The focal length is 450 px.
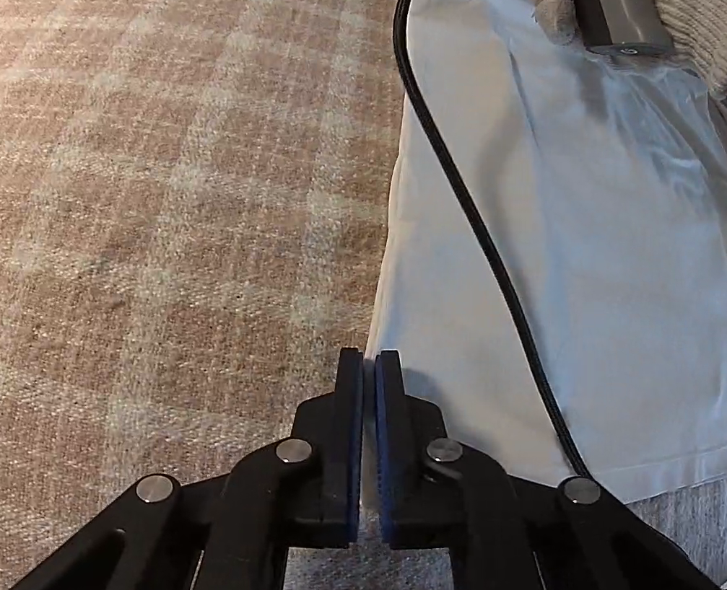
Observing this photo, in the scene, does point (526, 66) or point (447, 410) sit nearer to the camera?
point (447, 410)

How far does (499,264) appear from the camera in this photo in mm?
160

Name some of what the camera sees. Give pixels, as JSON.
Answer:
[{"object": "black cable", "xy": [465, 199]}]

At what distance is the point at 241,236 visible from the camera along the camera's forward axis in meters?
0.137

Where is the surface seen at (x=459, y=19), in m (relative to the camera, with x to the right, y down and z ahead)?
(0.053, -0.150, 0.206)

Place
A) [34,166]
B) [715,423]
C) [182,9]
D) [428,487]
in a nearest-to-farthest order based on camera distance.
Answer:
[428,487]
[34,166]
[182,9]
[715,423]

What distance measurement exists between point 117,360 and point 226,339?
0.033 metres

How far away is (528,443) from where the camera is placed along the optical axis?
5.58 inches

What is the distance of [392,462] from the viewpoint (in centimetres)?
8.1

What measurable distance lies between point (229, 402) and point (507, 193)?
135 millimetres

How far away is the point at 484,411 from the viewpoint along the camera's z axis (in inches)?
5.53

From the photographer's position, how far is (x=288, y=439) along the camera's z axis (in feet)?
0.273

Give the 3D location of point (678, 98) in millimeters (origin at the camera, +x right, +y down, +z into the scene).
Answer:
(303, -179, 314)

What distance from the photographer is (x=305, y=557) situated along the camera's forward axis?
109 millimetres

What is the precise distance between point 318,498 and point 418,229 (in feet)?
0.346

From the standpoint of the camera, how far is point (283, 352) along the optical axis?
12.9cm

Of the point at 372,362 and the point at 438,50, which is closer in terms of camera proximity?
the point at 372,362

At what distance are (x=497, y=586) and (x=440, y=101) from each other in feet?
0.603
